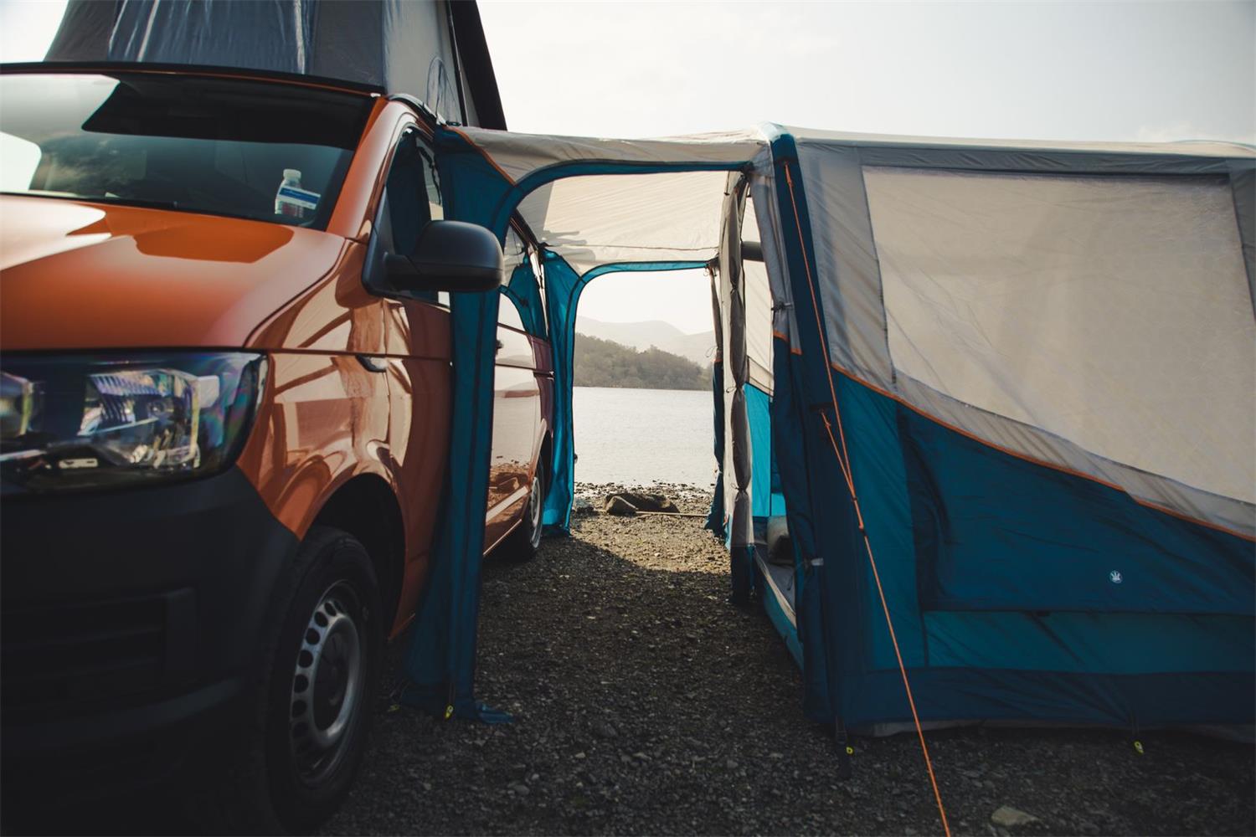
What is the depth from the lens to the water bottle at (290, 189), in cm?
219.9
